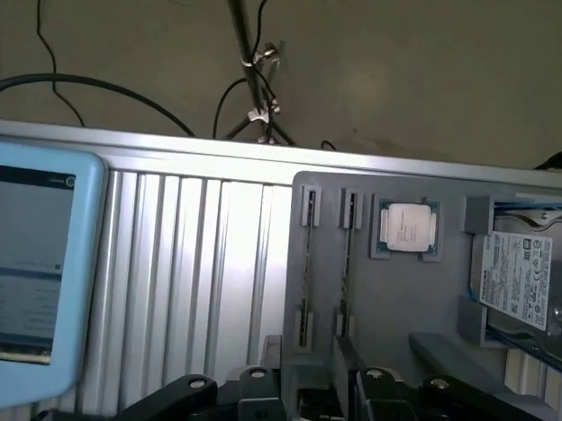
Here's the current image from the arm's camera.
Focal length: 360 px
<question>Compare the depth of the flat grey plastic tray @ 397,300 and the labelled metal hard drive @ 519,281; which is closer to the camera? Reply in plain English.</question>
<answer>From the camera's viewpoint, the closer of the flat grey plastic tray @ 397,300 and the labelled metal hard drive @ 519,281 is the labelled metal hard drive.</answer>
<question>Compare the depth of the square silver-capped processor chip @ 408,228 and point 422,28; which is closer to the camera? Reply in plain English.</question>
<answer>From the camera's viewpoint, the closer of the square silver-capped processor chip @ 408,228 and point 422,28 is the square silver-capped processor chip @ 408,228.</answer>
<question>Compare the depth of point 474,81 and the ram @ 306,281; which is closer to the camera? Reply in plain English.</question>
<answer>From the camera's viewpoint, the closer of point 474,81 and the ram @ 306,281 is the ram @ 306,281.</answer>
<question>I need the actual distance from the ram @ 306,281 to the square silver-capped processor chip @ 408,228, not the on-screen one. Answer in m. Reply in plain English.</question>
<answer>The vector from the ram @ 306,281 to the square silver-capped processor chip @ 408,228 has a length of 0.102 m.</answer>
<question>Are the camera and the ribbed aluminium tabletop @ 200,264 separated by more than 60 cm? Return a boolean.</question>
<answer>false</answer>
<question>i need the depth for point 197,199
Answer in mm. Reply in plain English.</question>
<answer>Along the camera's viewing axis, point 197,199 is 334 mm out.</answer>
